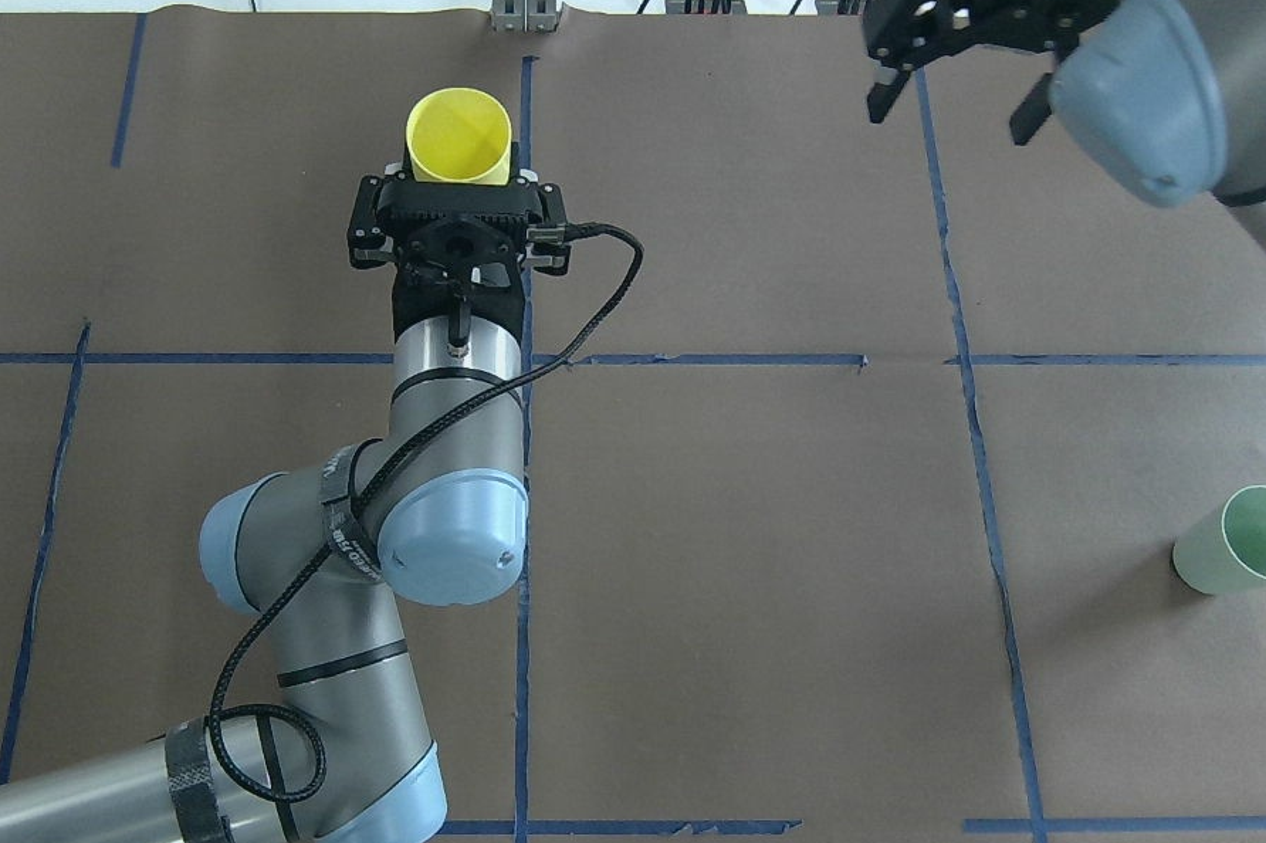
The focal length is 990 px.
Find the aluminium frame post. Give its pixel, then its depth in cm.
(525, 0), 99.3 cm
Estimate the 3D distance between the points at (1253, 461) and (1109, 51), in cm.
65.8
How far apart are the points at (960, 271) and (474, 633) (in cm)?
56.4
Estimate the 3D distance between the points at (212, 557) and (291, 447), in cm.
31.1
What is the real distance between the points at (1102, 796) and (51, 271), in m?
1.008
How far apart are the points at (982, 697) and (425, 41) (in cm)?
81.8
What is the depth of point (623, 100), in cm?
100.2
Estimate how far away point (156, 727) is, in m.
0.780
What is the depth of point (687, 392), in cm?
88.7
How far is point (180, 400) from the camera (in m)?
0.885
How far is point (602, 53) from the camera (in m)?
1.024
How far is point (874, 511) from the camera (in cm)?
85.1
